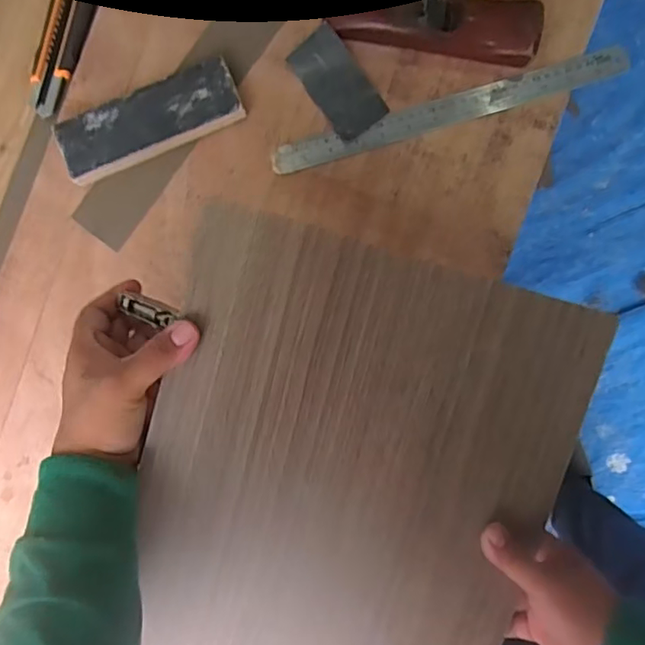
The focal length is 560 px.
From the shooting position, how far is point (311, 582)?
0.430m

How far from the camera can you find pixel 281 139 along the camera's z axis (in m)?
0.535

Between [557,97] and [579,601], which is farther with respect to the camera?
[557,97]

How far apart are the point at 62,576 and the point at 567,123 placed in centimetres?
121.4

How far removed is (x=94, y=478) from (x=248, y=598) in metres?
0.161

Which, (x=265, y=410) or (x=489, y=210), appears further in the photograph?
(x=489, y=210)

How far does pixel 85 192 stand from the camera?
54.6cm

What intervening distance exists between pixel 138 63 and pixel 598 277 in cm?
96.4

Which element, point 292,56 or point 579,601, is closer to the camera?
point 579,601

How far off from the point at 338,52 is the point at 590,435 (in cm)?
93.4

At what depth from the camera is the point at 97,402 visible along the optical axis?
360 millimetres

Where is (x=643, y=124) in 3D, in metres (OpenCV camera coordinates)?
(0.666, -0.411, 1.161)

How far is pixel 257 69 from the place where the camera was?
0.537 m

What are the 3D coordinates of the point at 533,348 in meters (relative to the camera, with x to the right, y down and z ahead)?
(0.161, 0.019, 0.426)

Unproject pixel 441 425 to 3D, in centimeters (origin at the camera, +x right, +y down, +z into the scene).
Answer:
(9.1, 7.8, 42.4)

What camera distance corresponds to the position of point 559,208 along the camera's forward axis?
114.6 centimetres

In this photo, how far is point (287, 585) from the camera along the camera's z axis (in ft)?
1.409

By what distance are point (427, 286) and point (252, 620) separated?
289 millimetres

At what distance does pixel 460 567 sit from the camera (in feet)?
1.440

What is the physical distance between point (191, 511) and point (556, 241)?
0.985m

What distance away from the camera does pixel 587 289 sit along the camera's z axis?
3.726 ft
